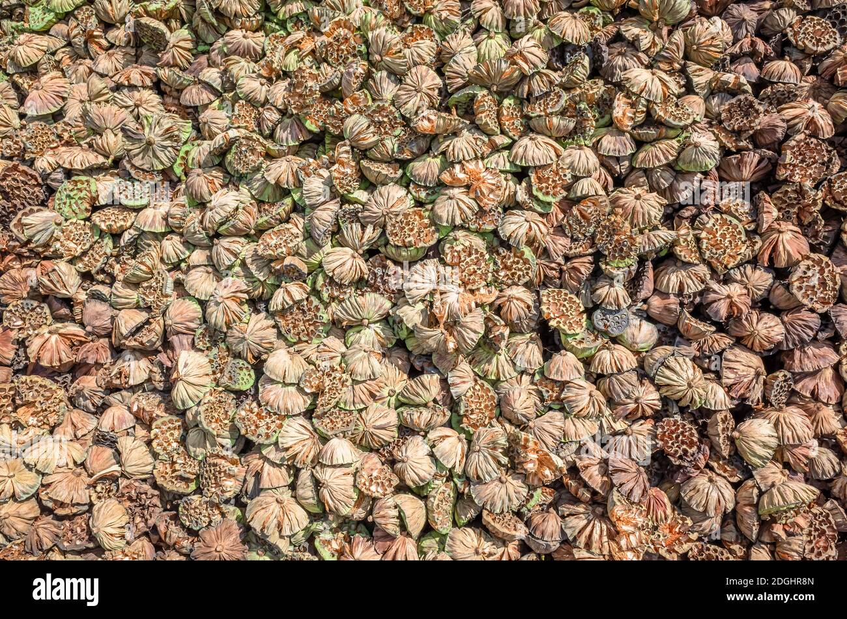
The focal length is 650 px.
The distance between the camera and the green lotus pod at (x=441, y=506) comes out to 1.25 m.
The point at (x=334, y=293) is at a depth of 1.28 m.
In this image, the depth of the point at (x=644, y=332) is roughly 1.26 m.
